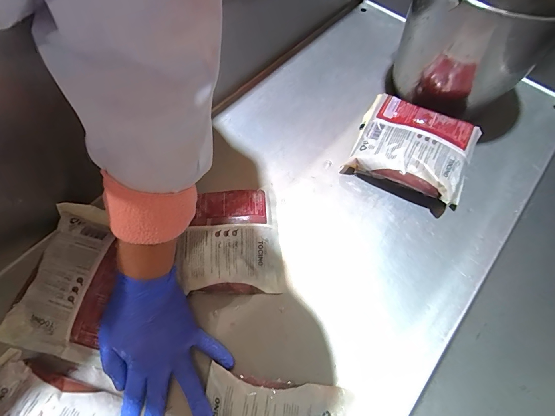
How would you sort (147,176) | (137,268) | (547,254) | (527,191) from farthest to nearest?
(527,191), (547,254), (137,268), (147,176)

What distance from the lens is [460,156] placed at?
425mm

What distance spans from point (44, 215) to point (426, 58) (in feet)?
2.074

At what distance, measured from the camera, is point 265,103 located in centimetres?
52.4

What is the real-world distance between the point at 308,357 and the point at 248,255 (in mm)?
137

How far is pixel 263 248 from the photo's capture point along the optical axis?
39.3 centimetres

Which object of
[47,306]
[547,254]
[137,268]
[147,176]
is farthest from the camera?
[547,254]

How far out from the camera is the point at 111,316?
0.315 m

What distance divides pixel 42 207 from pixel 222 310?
347 mm

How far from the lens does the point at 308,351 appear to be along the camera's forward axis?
0.357 metres

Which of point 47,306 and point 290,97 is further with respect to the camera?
point 290,97

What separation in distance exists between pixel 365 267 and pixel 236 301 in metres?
0.173

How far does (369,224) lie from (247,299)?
0.194 metres

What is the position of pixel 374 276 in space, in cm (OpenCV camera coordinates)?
(12.7, 9.0, 40.4)

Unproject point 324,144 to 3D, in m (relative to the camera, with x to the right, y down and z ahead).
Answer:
(0.074, -0.102, 0.492)

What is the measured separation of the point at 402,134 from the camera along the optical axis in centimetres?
43.5

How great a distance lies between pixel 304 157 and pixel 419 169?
0.166 metres

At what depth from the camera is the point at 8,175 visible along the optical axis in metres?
0.479

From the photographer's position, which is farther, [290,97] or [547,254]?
[290,97]

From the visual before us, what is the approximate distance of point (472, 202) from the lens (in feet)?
1.472

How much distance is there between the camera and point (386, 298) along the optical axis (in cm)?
38.9

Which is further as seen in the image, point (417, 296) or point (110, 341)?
point (417, 296)

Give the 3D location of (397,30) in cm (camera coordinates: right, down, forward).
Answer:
(23.4, -34.6, 60.1)
